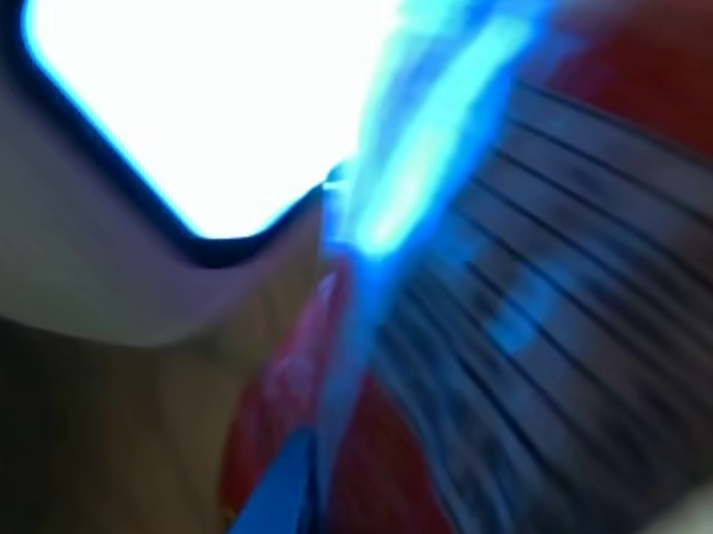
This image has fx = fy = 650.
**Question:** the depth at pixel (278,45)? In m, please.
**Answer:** 0.109

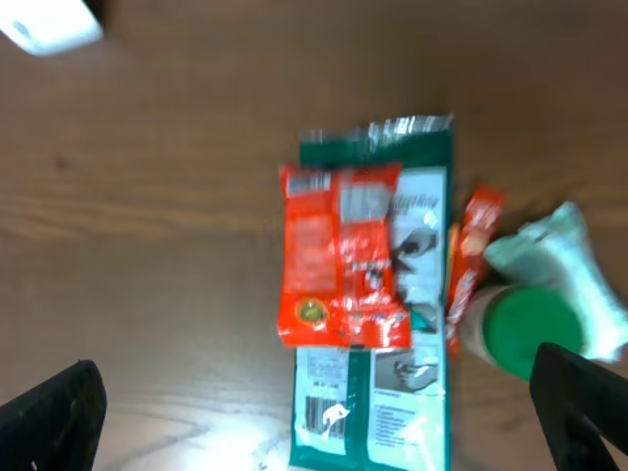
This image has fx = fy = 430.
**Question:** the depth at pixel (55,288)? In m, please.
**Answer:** 0.417

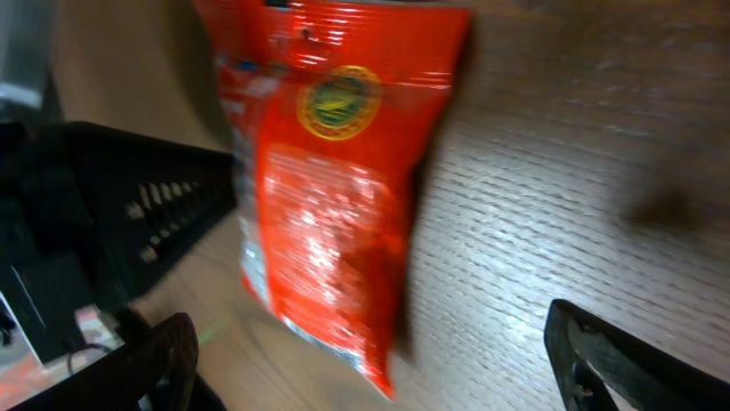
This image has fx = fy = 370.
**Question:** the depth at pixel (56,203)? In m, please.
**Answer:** 0.127

